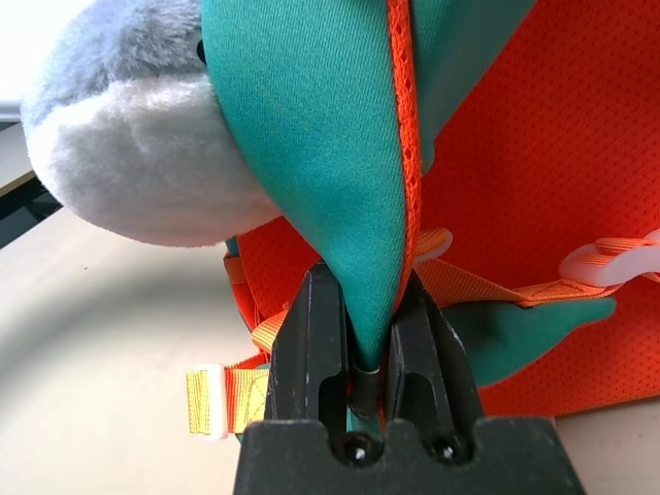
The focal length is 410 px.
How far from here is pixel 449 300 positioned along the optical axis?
14.2cm

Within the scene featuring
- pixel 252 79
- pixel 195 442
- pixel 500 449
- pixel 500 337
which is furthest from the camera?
pixel 195 442

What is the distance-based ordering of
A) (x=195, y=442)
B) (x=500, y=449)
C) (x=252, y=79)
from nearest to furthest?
(x=500, y=449) → (x=252, y=79) → (x=195, y=442)

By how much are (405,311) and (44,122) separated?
0.337 feet

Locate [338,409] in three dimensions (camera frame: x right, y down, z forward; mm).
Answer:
(3, 32, 78)

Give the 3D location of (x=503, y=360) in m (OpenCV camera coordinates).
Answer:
(0.062, 0.039, 0.139)

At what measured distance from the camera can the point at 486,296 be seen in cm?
14.3

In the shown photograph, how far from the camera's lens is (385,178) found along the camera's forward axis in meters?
0.085

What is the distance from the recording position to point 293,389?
75mm

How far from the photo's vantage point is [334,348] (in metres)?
0.082

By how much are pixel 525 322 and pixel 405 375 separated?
83mm

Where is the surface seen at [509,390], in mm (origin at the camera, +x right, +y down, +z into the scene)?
(77, 60, 167)

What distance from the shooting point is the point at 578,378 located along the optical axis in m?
0.173

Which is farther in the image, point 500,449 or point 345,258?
point 345,258

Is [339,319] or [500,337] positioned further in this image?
[500,337]

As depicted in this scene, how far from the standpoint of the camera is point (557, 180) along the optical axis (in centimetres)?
15.0

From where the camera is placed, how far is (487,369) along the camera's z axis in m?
0.137

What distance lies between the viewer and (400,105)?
0.265 feet

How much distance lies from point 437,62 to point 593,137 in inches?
3.71

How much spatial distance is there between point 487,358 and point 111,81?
0.139 metres

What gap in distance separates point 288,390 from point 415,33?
7.3 cm

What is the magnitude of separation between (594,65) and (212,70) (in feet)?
0.417

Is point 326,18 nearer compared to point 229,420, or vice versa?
point 326,18
